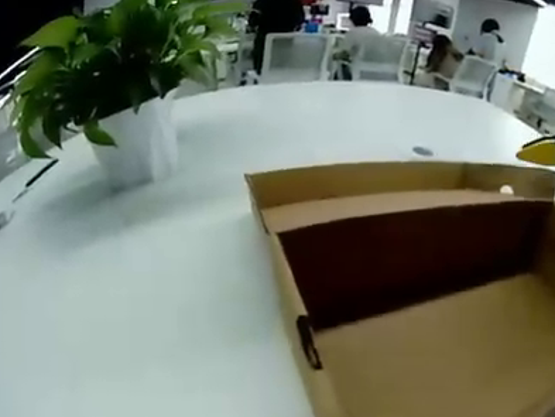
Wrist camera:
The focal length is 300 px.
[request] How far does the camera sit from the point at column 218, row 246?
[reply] Approximately 30.9cm.
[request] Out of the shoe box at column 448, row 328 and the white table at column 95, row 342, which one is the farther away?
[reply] The white table is further away.
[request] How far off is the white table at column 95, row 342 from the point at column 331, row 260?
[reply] Best guess: 23.0cm.
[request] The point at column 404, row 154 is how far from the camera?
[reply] Maybe 47.0cm.
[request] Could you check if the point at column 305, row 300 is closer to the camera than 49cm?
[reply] yes
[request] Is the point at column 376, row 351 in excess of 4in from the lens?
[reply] yes
